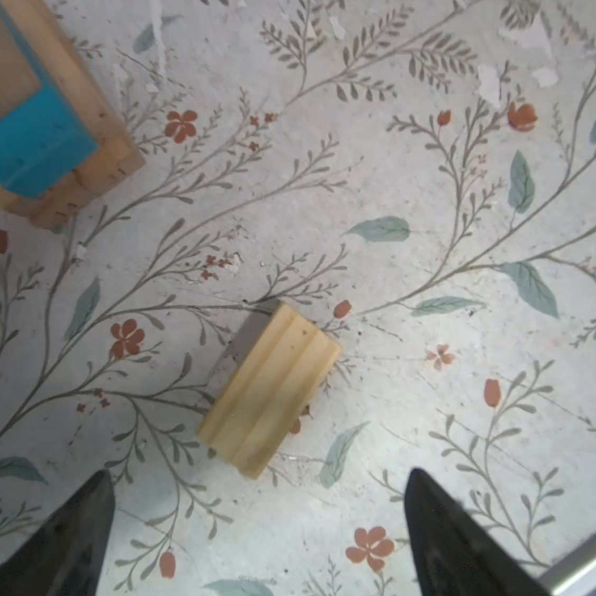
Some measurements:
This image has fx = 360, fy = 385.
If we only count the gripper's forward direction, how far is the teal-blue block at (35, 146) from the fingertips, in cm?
5.5 cm

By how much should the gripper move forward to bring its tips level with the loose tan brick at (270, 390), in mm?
45 mm

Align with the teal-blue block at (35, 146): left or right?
left

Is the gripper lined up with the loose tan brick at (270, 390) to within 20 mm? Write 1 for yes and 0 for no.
1

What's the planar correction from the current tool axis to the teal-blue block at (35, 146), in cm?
6.7 cm left and 7.5 cm up

